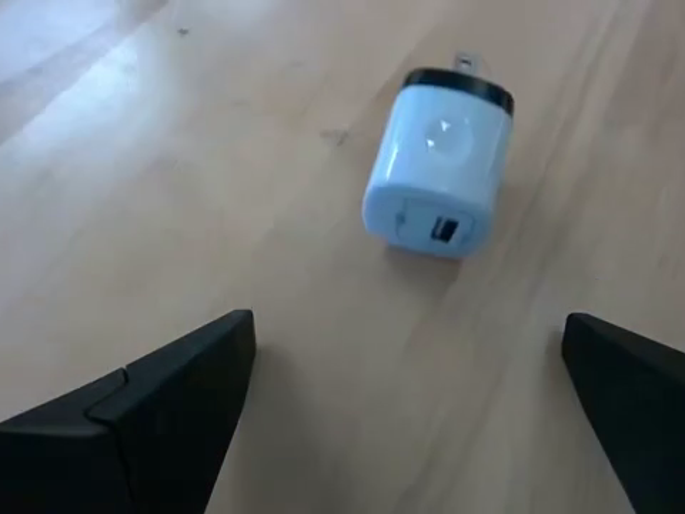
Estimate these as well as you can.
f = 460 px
the white charger seen at column 440, row 163 range from camera = 10 cm
closer one (the point at column 194, row 97, the point at column 425, row 242) = the point at column 425, row 242
depth reading for the point at column 136, row 182 = 15 cm
the point at column 33, row 257 compared to the point at column 207, row 390, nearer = the point at column 207, row 390
lens-to-point at column 256, row 399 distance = 11 cm
distance between the white charger seen at column 440, row 163 and the point at column 194, row 97 = 10 cm
viewer distance to the point at column 597, row 137 = 14 cm
